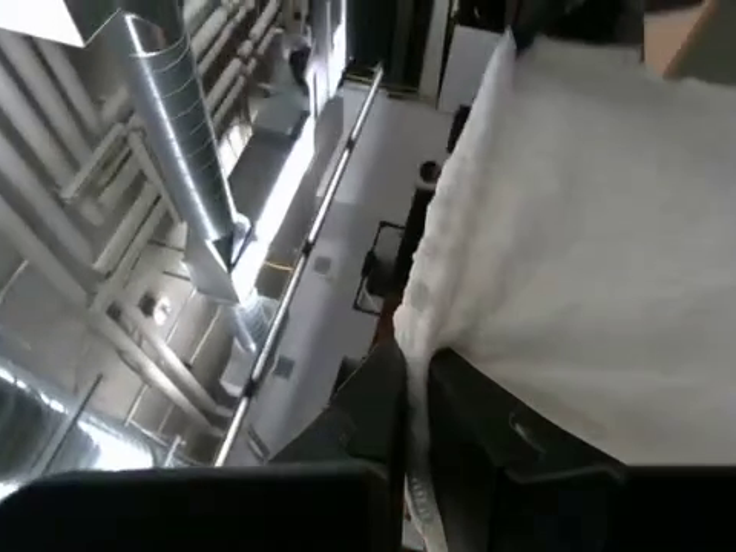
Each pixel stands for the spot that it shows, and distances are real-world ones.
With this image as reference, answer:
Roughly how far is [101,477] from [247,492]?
0.41 inches

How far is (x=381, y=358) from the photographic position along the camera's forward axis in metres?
0.095

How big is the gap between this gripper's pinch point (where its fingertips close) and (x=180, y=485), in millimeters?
78

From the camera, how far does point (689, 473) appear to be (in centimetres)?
3.5

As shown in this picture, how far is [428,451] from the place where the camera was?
0.298ft

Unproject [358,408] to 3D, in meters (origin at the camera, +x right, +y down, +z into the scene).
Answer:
(-0.002, 0.020, 0.073)

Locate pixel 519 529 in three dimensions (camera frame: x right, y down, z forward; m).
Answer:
(0.016, 0.027, 0.051)

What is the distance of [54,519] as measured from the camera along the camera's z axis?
0.036m

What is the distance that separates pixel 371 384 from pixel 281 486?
0.048 m

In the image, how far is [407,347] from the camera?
3.84 inches

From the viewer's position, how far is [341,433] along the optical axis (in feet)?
0.217

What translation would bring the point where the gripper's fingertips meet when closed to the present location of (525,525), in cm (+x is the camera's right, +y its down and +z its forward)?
(0.6, 0.5, -5.9)

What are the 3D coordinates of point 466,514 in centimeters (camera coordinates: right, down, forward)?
(1.4, 3.4, 7.0)

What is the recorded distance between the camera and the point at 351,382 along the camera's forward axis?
0.277 ft

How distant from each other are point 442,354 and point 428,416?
13 millimetres

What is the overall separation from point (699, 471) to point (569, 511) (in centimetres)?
1.1

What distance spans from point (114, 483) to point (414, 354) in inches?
2.61

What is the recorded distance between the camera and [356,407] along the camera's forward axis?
7.4cm

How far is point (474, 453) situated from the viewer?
66 millimetres
